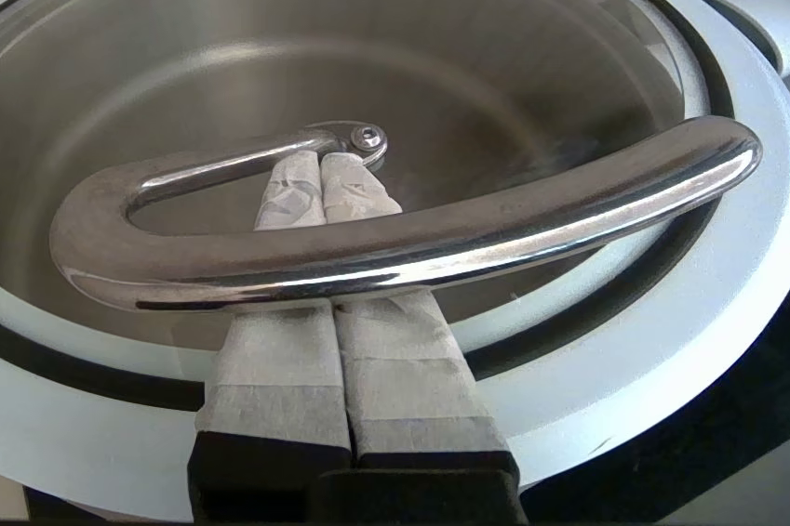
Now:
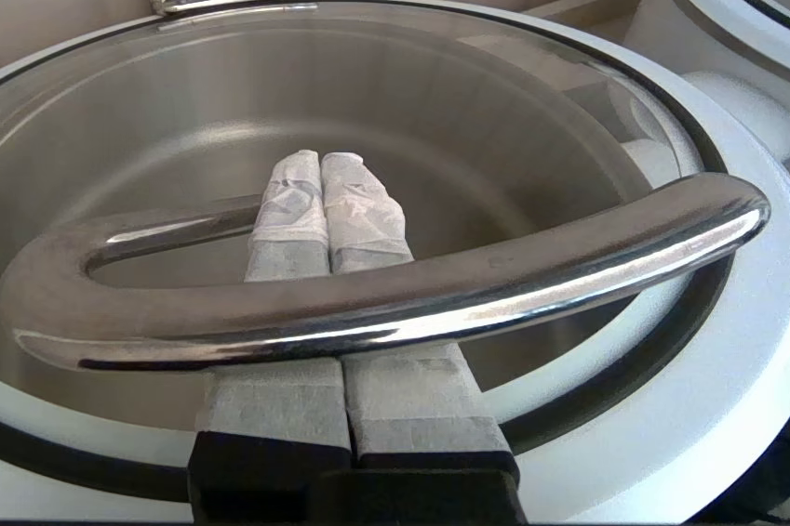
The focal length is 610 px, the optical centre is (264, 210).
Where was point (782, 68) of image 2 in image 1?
out of view
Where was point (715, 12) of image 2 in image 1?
out of view
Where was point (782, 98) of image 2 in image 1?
out of view
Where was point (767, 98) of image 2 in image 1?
out of view
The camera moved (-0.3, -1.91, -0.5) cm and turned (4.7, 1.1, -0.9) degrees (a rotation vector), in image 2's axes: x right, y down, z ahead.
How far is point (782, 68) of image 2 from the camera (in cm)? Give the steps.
Same point in image 1: out of view, so can't triangulate
Depth by eye ~ 31.3 cm
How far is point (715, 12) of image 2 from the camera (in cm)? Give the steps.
Same point in image 1: out of view, so can't triangulate
Depth by eye ~ 33.8 cm
